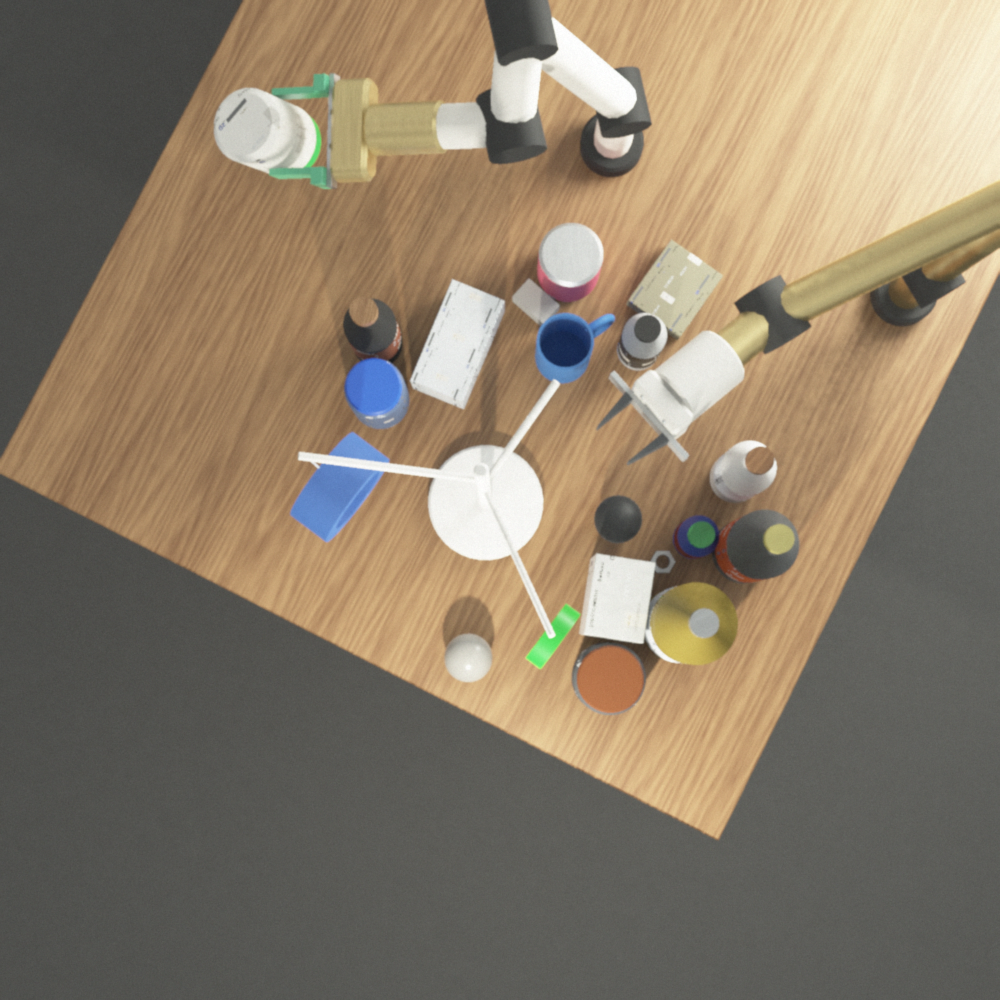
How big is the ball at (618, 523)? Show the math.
Actual size ≈ 5.5 cm
Edge pixels: (618, 495), (618, 542)
Apparent size = 542 - 495 = 47 px
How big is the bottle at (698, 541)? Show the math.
Actual size ≈ 4.7 cm
Edge pixels: (687, 519), (705, 555)
Apparent size = √((705 - 687)² + (555 - 519)²) = 40 px
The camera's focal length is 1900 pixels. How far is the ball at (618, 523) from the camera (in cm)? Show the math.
Depth = focal length · actual size / apparent size = 1900 · 5.5 / 47 = 222.3 cm
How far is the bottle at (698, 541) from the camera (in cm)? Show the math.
Depth = focal length · actual size / apparent size = 1900 · 4.7 / 40 = 223.2 cm
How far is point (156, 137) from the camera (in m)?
3.15
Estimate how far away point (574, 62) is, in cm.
185.9
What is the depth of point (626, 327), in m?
2.16
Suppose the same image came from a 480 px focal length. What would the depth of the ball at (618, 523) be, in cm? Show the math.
Depth = focal length · actual size / apparent size = 480 · 5.5 / 47 = 56.2 cm
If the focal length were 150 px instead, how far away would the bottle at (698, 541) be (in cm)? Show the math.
Depth = focal length · actual size / apparent size = 150 · 4.7 / 40 = 17.6 cm
